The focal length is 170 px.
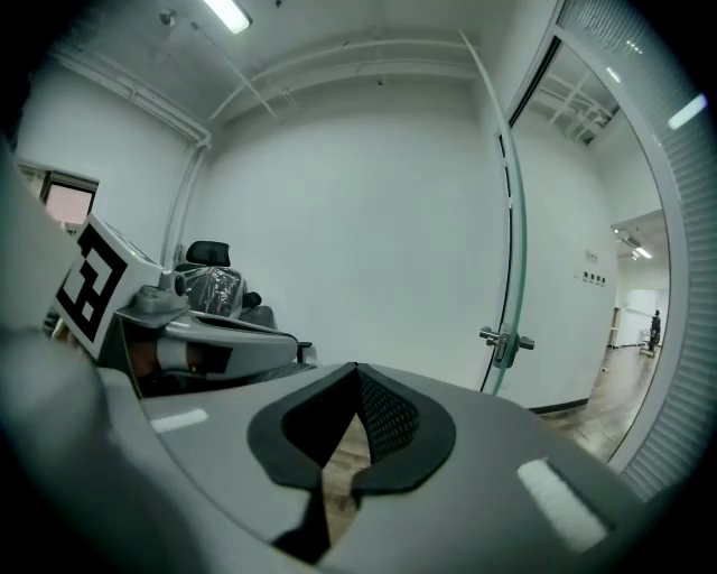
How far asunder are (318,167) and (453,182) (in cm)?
108.7

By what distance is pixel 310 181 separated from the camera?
50.39 inches

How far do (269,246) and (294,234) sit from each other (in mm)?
265

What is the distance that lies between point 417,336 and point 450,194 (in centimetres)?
102.5

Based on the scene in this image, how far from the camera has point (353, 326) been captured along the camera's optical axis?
3.939ft

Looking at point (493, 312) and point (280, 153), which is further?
point (280, 153)

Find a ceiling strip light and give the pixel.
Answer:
[227, 12]

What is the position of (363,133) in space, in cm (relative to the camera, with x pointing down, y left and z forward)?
(-130.1, -3.2, 118.1)

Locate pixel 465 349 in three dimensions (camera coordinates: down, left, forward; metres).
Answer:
(0.438, -0.714, 0.997)

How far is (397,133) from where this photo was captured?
1.117 metres

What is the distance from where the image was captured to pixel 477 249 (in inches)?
38.58

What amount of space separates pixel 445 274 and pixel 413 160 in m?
0.888

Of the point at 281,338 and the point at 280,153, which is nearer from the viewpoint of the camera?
the point at 281,338

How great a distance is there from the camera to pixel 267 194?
1.375 meters

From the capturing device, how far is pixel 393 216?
1.132 m

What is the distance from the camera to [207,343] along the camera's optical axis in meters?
0.084

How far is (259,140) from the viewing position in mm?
1433
